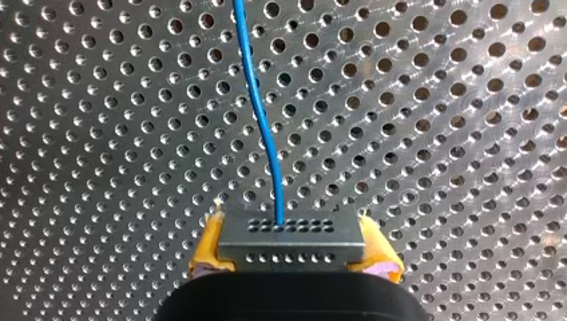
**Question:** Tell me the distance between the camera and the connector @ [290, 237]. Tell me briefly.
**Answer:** Roughly 121 mm.

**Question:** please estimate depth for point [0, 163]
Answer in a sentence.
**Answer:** Its depth is about 312 mm.

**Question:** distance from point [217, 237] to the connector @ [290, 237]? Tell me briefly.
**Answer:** Straight line: 27 mm.

